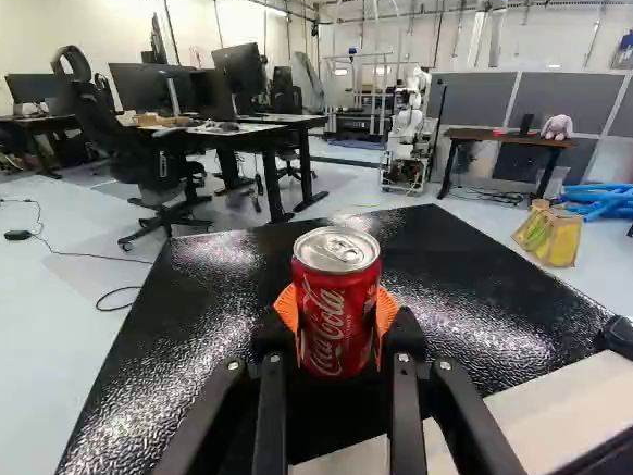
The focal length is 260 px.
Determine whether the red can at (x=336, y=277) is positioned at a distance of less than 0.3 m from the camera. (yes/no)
Yes

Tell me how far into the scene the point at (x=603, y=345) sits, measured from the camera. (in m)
0.20

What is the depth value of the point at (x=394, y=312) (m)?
0.16

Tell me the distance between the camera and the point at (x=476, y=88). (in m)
2.71

